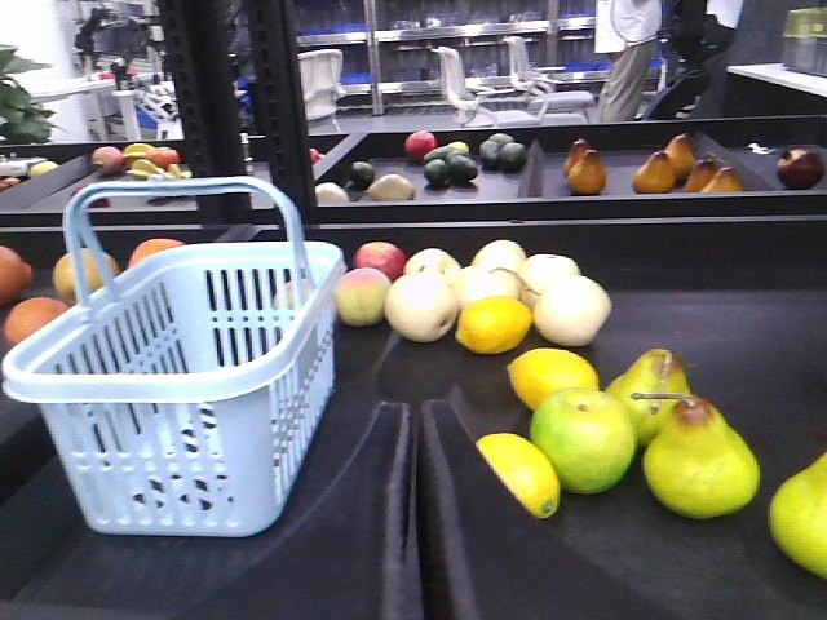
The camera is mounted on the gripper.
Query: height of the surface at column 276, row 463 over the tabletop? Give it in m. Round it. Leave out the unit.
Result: 0.05
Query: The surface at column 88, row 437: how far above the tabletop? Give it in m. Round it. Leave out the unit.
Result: 0.10
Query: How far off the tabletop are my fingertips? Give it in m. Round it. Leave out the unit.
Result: 0.28
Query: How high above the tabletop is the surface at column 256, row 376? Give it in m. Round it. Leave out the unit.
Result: 0.15
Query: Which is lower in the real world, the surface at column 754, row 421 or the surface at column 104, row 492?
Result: surface at column 754, row 421
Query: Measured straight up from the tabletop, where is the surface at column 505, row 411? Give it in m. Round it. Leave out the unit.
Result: 0.00
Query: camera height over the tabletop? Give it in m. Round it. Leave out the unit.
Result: 0.36
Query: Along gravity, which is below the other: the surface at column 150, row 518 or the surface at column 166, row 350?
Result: surface at column 150, row 518
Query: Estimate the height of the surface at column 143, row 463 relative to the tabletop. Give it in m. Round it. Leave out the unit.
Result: 0.08
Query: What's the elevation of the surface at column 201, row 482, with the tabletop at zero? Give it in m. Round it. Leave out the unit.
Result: 0.05
